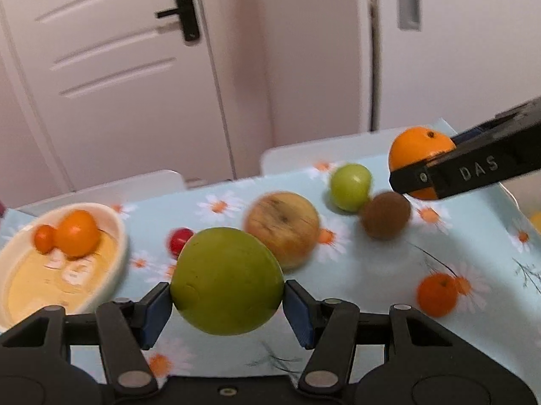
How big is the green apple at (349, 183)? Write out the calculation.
True span: about 5.3 cm
Endpoints: (344, 210), (354, 163)
Span in the image = sqrt((354 - 344)^2 + (210 - 163)^2) = 48 px
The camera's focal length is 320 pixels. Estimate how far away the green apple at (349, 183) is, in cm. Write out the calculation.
Distance from the camera = focal length * true span / span in the image = 320 * 5.3 / 48 = 35.3 cm
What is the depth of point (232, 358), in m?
0.240
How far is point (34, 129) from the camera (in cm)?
116.7
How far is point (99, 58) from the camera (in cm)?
105.1
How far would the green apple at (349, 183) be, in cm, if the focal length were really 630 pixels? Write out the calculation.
Distance from the camera = focal length * true span / span in the image = 630 * 5.3 / 48 = 69.6 cm
